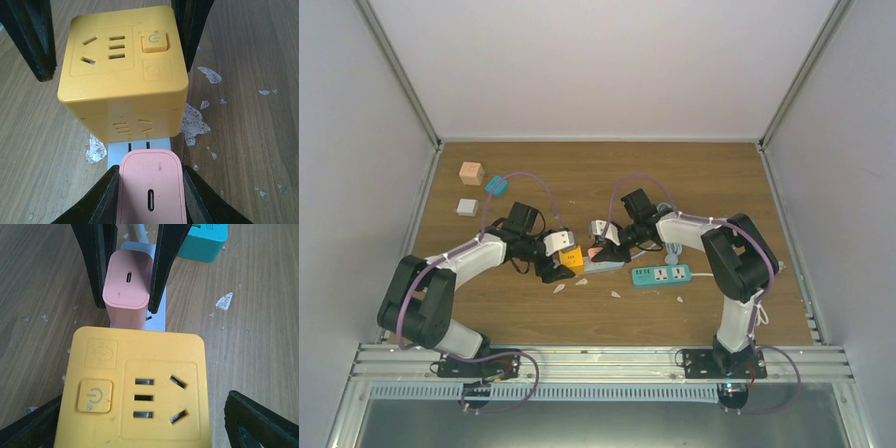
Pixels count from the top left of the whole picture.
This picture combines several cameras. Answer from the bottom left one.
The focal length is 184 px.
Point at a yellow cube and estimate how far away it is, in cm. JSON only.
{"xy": [140, 387], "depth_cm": 7.4}
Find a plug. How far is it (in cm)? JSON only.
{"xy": [127, 289], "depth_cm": 10.8}
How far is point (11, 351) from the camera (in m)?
0.15
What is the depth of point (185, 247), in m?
0.20
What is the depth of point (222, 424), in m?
0.16
